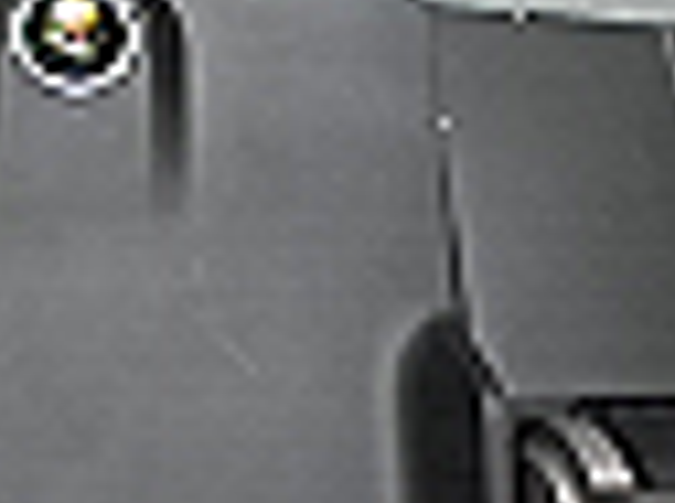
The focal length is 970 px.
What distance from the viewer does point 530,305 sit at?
494mm

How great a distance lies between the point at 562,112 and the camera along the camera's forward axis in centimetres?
55.6

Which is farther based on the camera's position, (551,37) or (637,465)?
(551,37)

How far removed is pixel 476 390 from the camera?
43.2 cm

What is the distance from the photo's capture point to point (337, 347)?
1.433 feet

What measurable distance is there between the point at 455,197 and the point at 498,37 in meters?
0.120

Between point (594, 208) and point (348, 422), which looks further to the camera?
point (594, 208)

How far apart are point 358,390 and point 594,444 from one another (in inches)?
4.42

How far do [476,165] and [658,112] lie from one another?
0.134m

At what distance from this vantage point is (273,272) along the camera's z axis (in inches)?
17.54

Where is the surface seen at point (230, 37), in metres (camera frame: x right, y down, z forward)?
(-0.051, -0.104, 0.480)

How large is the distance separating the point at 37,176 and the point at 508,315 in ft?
0.757

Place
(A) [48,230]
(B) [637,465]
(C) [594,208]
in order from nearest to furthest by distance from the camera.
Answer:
(B) [637,465] → (A) [48,230] → (C) [594,208]

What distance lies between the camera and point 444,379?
43.4 centimetres

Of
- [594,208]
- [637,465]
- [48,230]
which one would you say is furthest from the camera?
[594,208]

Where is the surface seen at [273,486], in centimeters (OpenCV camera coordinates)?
(-2.6, 9.9, 41.7)

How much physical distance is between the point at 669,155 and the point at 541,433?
0.249 metres

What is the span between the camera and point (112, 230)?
1.450 feet

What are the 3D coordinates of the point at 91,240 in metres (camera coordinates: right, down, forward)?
(-0.106, -0.005, 0.440)

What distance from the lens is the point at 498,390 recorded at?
0.443 metres

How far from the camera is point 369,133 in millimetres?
475

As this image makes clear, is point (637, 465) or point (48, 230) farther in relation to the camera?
point (48, 230)

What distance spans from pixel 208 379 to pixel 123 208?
0.283 ft
